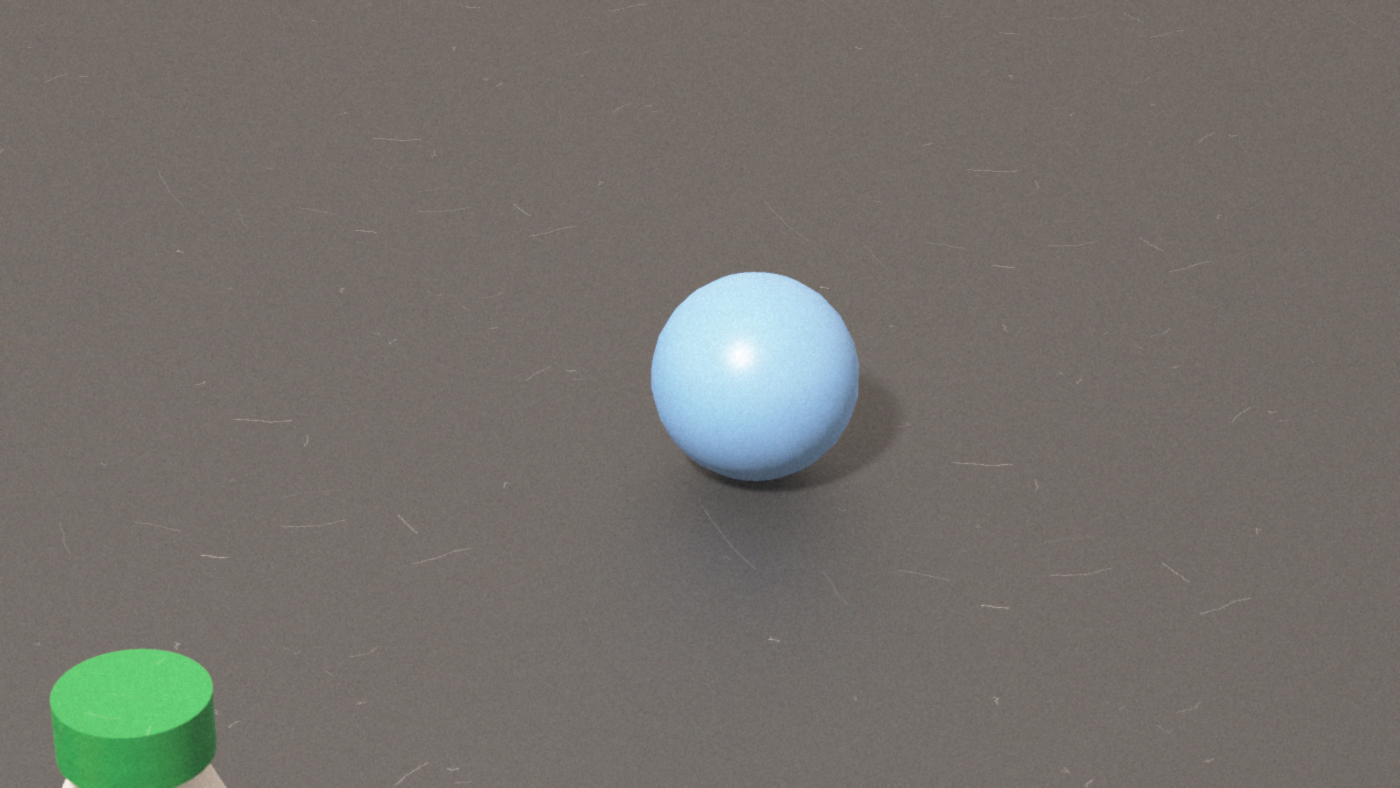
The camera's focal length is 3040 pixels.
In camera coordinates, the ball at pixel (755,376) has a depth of 942 millimetres.
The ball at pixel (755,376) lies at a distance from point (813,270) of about 187 millimetres.
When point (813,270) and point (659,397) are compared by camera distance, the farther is point (813,270).
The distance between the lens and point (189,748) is 563 millimetres.
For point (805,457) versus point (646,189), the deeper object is point (646,189).
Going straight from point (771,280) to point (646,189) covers 231 millimetres.
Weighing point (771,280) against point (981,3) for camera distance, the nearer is point (771,280).
